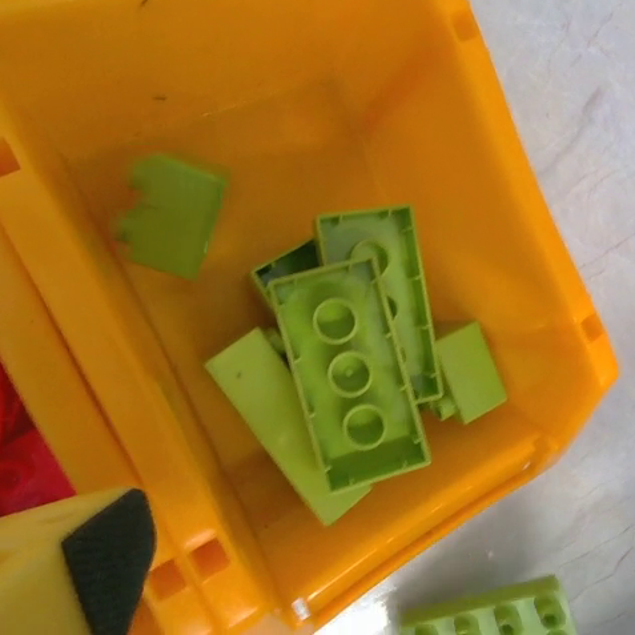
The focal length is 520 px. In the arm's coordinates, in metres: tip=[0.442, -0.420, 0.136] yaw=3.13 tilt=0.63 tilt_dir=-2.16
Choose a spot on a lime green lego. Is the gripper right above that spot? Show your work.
Lime green lego: pixel (249, 372)
Going straight down, the gripper lands at: (314, 452)
Gap right in the picture ≈ -0.017 m
Gap up in the picture ≈ 0.023 m
Picture right, in the arm's axes = (cos(yaw), sin(yaw)) = (cos(3.13), sin(3.13)) = (-1.000, 0.012)
Picture up, in the arm's axes = (-sin(yaw), cos(yaw)) = (-0.012, -1.000)
Move = gap right × picture right + gap up × picture up = -0.017 × (-1.000, 0.012) + 0.023 × (-0.012, -1.000) = (0.017, -0.023) m
New position = tip + move = (0.442, -0.420) + (0.017, -0.023) = (0.459, -0.443) m
Length of the move = √(0.017² + (-0.023)²) = 0.029 m
Lined up (within 0.02 m)? 0.029 ≥ 0.02, so no
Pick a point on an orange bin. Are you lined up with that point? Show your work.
Orange bin: pixel (338, 103)
Going straight down, the gripper lands at: (314, 452)
Gap right in the picture ≈ 0.017 m
Gap up in the picture ≈ 0.122 m
Picture right, in the arm's axes = (cos(yaw), sin(yaw)) = (cos(3.13), sin(3.13)) = (-1.000, 0.012)
Picture up, in the arm's axes = (-sin(yaw), cos(yaw)) = (-0.012, -1.000)
Move = gap right × picture right + gap up × picture up = 0.017 × (-1.000, 0.012) + 0.122 × (-0.012, -1.000) = (-0.018, -0.122) m
New position = tip + move = (0.442, -0.420) + (-0.018, -0.122) = (0.424, -0.542) m
Length of the move = √((-0.018)² + (-0.122)²) = 0.123 m
Lined up (within 0.02 m)? 0.123 ≥ 0.02, so no
